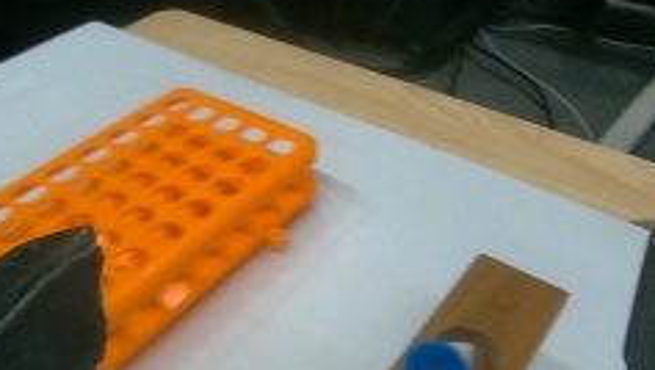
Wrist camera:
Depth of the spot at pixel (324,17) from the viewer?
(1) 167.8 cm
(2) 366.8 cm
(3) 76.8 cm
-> 1
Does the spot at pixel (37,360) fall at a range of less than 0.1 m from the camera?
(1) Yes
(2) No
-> 1
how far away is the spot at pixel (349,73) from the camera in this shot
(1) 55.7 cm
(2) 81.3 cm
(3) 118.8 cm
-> 1
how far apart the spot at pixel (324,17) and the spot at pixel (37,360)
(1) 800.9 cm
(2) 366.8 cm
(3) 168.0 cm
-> 3
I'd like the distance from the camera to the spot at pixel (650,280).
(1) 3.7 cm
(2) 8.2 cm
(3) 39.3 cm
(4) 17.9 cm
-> 2
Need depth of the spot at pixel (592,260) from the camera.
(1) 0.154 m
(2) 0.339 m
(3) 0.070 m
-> 2
